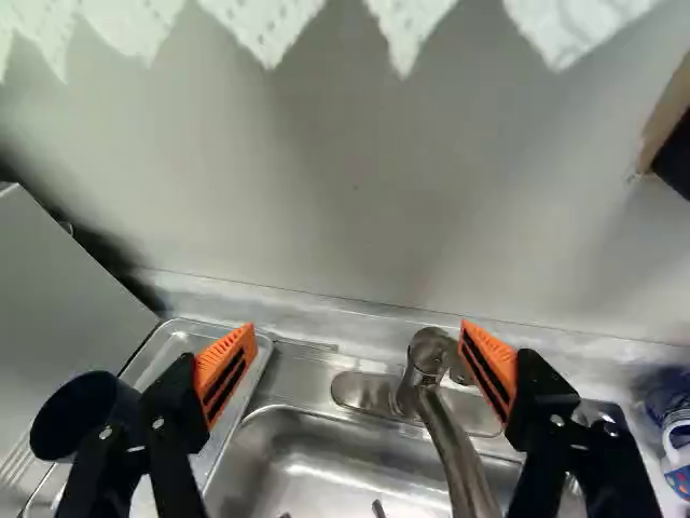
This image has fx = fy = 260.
1. how far between the tray at (x=174, y=339) and point (x=254, y=258)
The Euclidean distance from the tray at (x=174, y=339) to point (x=254, y=258) measures 26.1 cm.
2. Please report the distance between the lens and the tray at (x=174, y=339).
The tray at (x=174, y=339) is at a depth of 49.2 cm.
3. Depth order question: does point (x=299, y=100) come after point (x=78, y=426) going away from the camera?
no
4. Is point (x=283, y=269) out past 30 cm from the camera?
yes
5. Give the 3D distance separating point (x=78, y=426) and point (x=299, y=100).
Between point (x=78, y=426) and point (x=299, y=100), the distance is 42.6 cm.
6. Is point (x=299, y=488) or point (x=254, y=258) the nearer one?
Measured from the camera, the closer of point (x=299, y=488) and point (x=254, y=258) is point (x=254, y=258).
7. Along the camera's depth axis, how much farther is point (x=128, y=367) than point (x=270, y=46)?
The depth of point (x=128, y=367) exceeds that of point (x=270, y=46) by 23.0 cm.
8. how far apart point (x=270, y=46) and point (x=283, y=269)
Taking depth into account, point (x=270, y=46) and point (x=283, y=269) are 27.4 cm apart.
